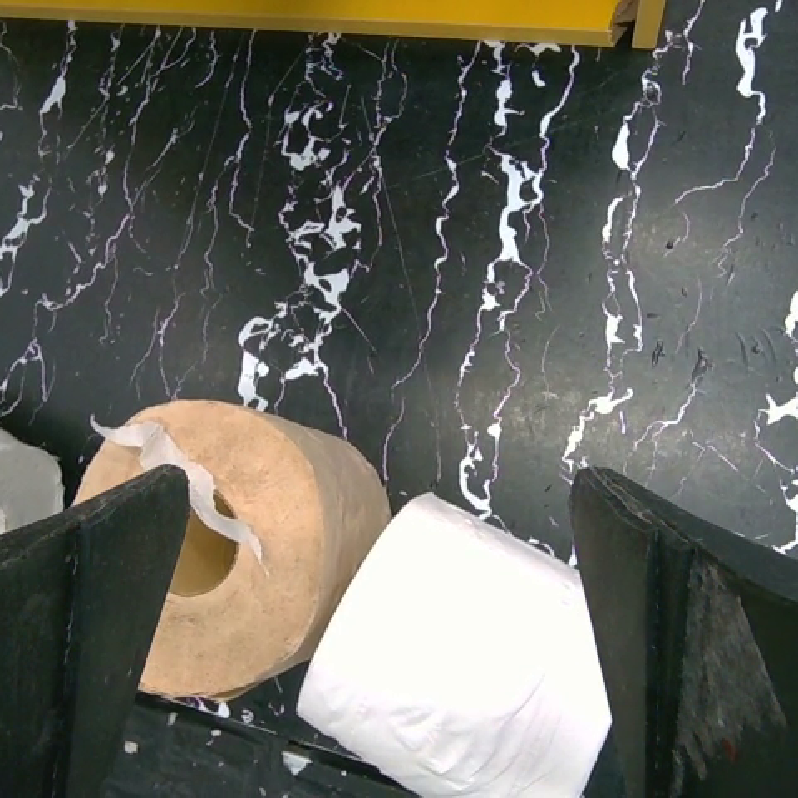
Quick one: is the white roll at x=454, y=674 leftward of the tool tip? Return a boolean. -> False
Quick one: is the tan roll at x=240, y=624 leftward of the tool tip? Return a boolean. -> True
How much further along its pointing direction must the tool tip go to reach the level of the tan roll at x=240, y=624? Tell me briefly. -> 0.8 cm in the pointing direction.
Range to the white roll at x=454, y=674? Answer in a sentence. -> The camera is 22.2 cm from the white roll at x=454, y=674.
